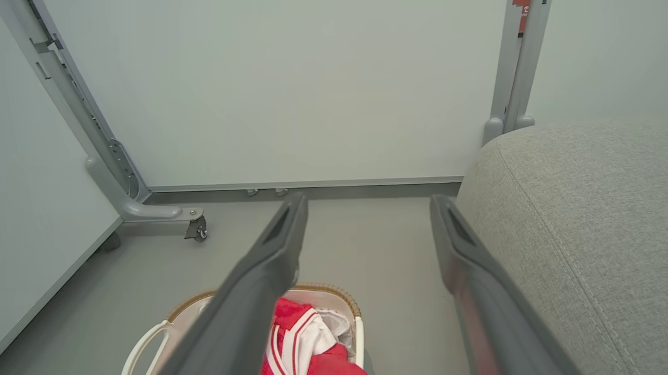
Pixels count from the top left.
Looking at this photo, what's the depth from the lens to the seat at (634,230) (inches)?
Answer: 9.4 inches.
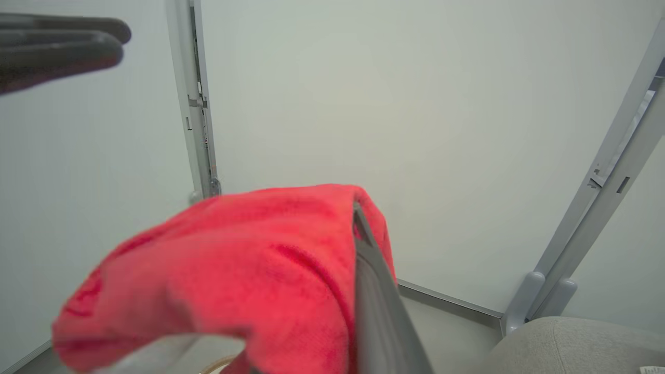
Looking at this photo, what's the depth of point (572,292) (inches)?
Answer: 22.4 inches.
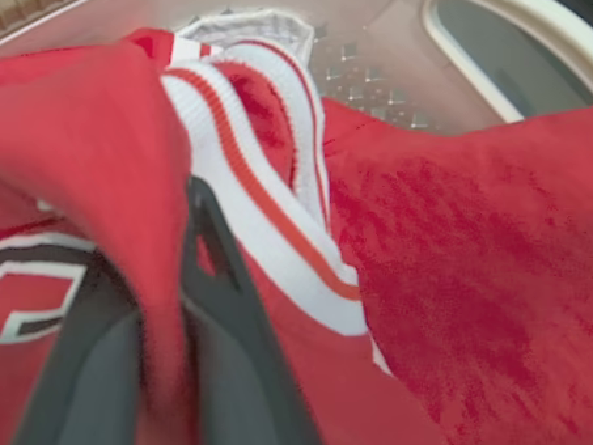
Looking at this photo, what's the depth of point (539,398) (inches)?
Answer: 7.8 inches.
